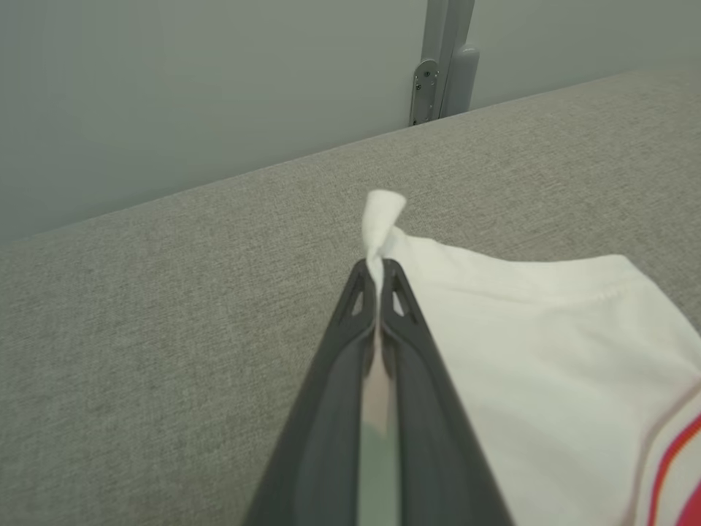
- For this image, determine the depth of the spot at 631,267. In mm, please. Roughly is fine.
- I'd estimate 146 mm.
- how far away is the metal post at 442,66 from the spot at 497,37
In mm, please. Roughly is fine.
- I get 89 mm.
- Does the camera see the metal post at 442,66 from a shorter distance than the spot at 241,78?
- No.
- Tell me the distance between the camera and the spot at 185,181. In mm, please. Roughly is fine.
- I'd say 488 mm.
